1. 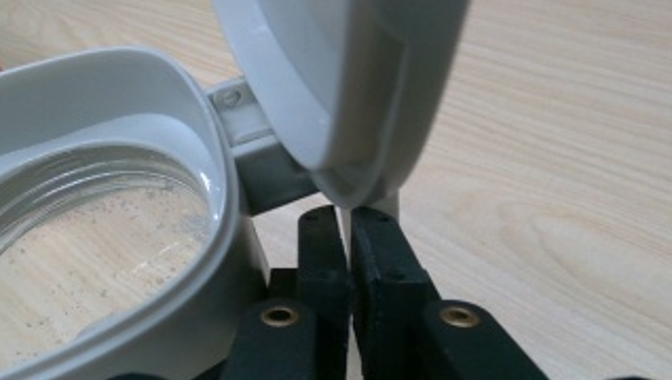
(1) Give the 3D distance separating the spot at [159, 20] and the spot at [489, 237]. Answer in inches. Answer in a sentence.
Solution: The distance of the spot at [159, 20] from the spot at [489, 237] is about 11 inches.
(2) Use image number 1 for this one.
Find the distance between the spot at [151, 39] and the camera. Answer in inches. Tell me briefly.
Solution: The spot at [151, 39] is at a depth of 12 inches.
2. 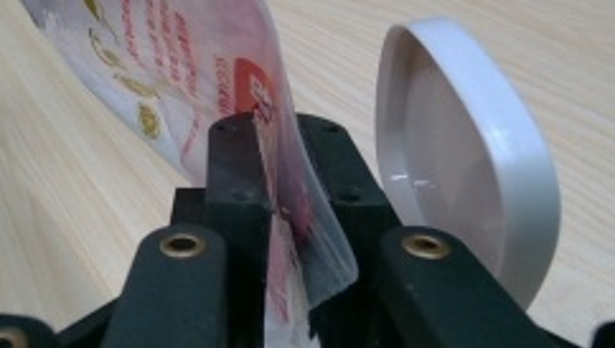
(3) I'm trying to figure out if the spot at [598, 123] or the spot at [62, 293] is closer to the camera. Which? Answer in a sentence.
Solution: Out of the spot at [598, 123] and the spot at [62, 293], closest to the camera is the spot at [62, 293].
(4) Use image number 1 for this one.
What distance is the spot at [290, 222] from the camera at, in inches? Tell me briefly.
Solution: The depth of the spot at [290, 222] is 8 inches.
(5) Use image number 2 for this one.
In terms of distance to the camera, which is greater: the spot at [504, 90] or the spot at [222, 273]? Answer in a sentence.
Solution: Of the pair the spot at [504, 90] and the spot at [222, 273], the one farther out is the spot at [504, 90].
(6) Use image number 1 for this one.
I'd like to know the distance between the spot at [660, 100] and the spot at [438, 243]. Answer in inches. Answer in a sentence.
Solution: The Euclidean distance from the spot at [660, 100] to the spot at [438, 243] measures 6 inches.
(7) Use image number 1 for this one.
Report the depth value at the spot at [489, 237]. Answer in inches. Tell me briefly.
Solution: The spot at [489, 237] is at a depth of 7 inches.
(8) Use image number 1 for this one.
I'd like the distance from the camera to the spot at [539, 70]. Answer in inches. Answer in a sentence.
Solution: The estimated depth of the spot at [539, 70] from the camera is 10 inches.
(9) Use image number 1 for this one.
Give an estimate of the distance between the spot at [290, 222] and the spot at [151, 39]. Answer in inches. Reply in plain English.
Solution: Straight-line distance, the spot at [290, 222] to the spot at [151, 39]: 8 inches.
